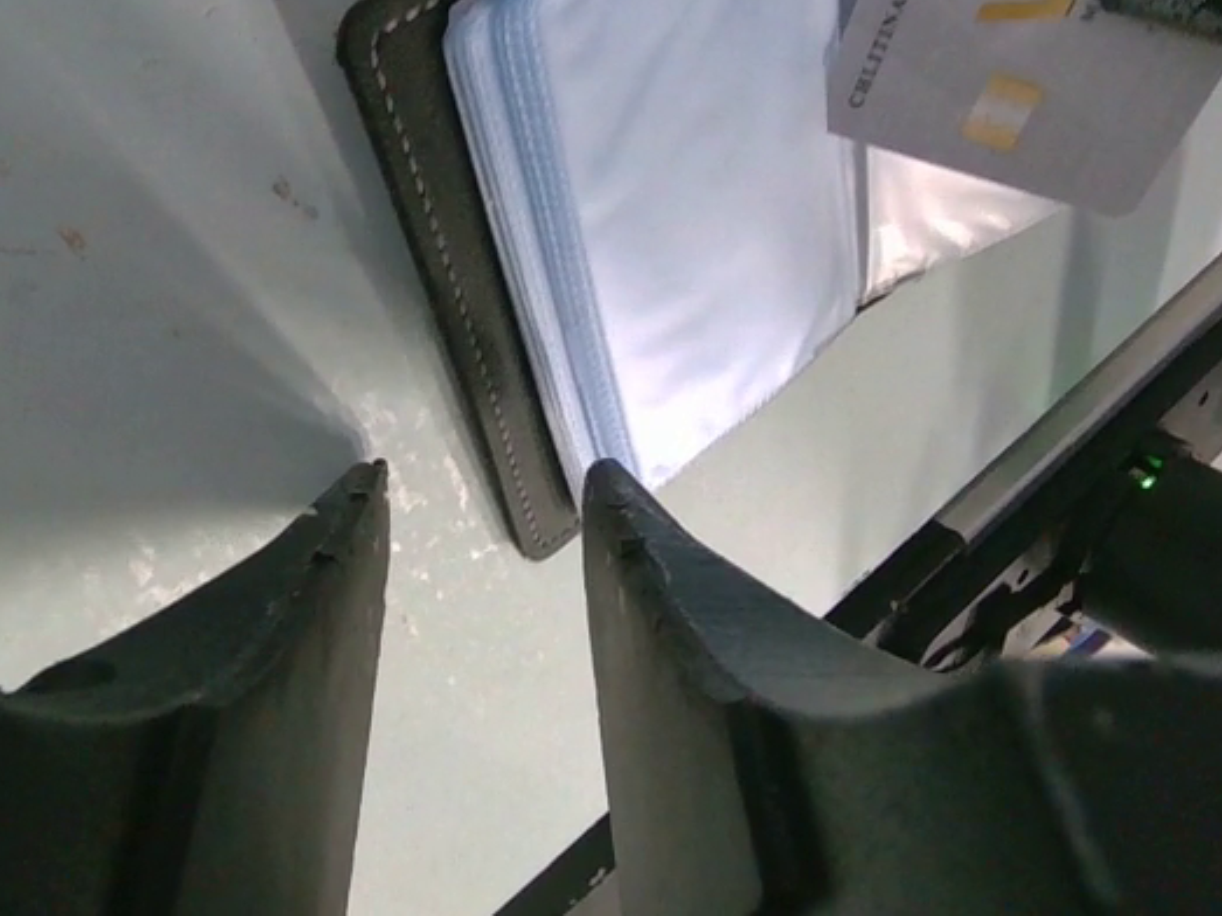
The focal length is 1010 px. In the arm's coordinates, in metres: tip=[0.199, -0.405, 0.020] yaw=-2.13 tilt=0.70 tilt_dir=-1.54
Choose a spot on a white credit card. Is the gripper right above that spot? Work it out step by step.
White credit card: at (1001, 80)
Where the gripper would land: (434, 448)
Gap right in the image ≈ 0.089 m
Gap up in the image ≈ 0.051 m
Image right, in the arm's axes = (cos(yaw), sin(yaw)) = (cos(-2.13), sin(-2.13)) = (-0.531, -0.848)
Image up, in the arm's axes = (-sin(yaw), cos(yaw)) = (0.848, -0.531)
Move = gap right × image right + gap up × image up = 0.089 × (-0.531, -0.848) + 0.051 × (0.848, -0.531) = (-0.004, -0.103) m
New position = tip + move = (0.199, -0.405) + (-0.004, -0.103) = (0.195, -0.508) m
Distance to move = √((-0.004)² + (-0.103)²) = 0.103 m
Lined up (within 0.02 m)? 0.103 ≥ 0.02, so no
